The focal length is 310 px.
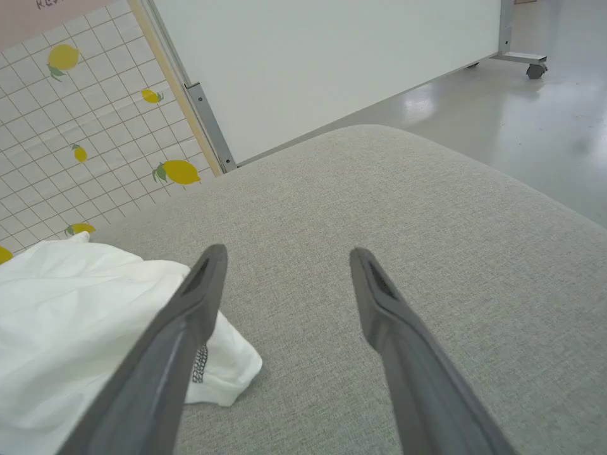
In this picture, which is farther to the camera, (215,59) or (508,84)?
(508,84)

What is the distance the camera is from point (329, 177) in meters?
0.365

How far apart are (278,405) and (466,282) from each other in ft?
0.502

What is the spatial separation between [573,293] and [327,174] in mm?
242

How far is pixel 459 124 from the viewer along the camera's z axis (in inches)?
43.56

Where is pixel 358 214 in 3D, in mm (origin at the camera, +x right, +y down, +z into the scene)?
(52, -12, 305)

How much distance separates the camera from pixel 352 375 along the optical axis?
0.196m

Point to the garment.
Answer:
(31, 315)

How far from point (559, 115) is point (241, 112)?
39.06 inches

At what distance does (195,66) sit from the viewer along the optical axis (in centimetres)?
92.0

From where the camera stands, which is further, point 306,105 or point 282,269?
point 306,105

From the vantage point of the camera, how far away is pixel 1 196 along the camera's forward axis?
2.451ft

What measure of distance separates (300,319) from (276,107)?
97.7cm

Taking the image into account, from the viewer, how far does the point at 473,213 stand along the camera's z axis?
279 mm

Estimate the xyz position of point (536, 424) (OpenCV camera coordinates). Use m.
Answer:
(0.117, 0.099, 0.162)

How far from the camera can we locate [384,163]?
371 mm

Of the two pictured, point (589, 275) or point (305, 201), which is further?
point (305, 201)

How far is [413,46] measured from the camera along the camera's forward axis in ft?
3.702
